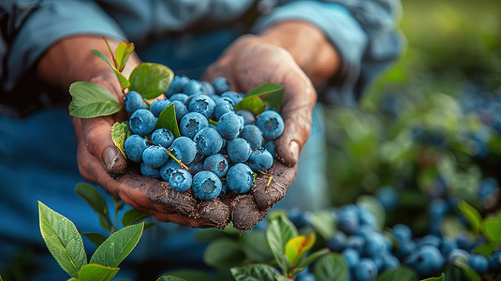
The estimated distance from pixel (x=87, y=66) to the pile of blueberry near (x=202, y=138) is 13.6 cm.
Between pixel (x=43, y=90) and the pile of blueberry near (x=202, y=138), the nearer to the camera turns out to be the pile of blueberry near (x=202, y=138).
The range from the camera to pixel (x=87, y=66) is 44.1 cm.
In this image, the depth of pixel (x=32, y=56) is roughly 46.5 cm.
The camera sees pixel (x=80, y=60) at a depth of 45.1 cm.
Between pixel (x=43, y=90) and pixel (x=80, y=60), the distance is 6.1 cm.
